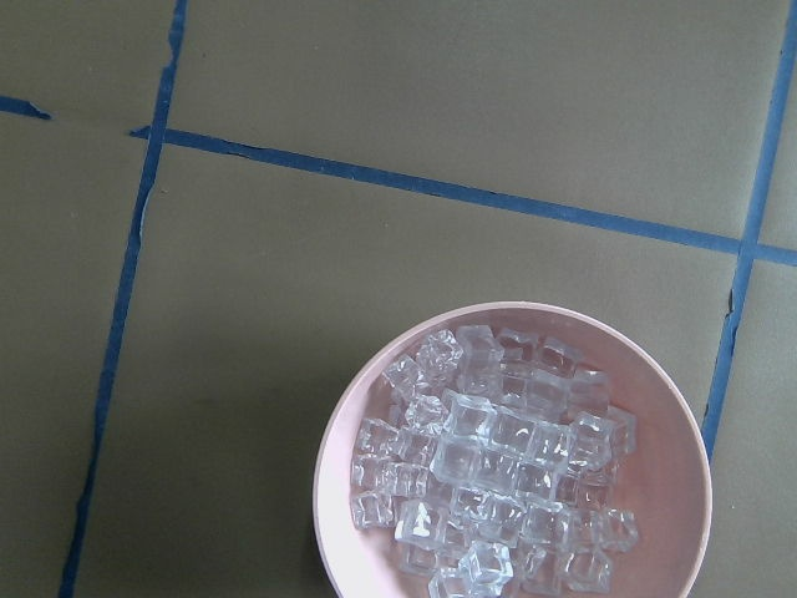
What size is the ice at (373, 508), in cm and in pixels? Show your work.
Real size ≈ 2.3 cm
Opposite edges: (351, 511), (390, 507)
Apparent size = sqrt((390 - 351)^2 + (511 - 507)^2) = 39 px
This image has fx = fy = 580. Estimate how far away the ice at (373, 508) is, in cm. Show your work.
Distance from the camera = focal length * real size / apparent size = 580 * 2.3 / 39 = 34.2 cm
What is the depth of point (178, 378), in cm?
39.3
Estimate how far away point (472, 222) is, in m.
0.386
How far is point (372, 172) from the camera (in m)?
0.387
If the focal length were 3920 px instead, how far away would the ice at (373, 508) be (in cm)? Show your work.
Distance from the camera = focal length * real size / apparent size = 3920 * 2.3 / 39 = 231.2 cm
